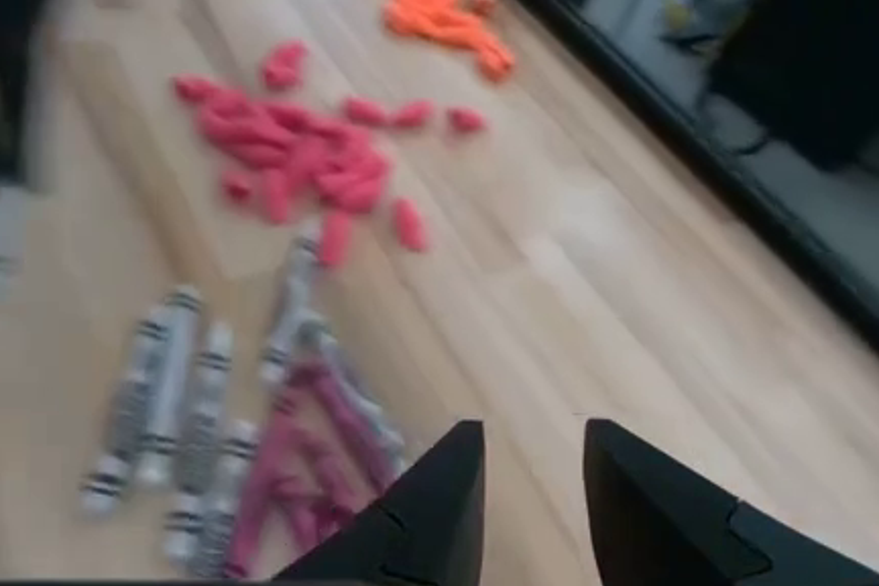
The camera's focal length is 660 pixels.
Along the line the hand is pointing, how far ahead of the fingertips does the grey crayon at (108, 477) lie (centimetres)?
~8.1 centimetres
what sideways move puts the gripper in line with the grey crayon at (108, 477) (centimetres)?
12.7 centimetres to the left
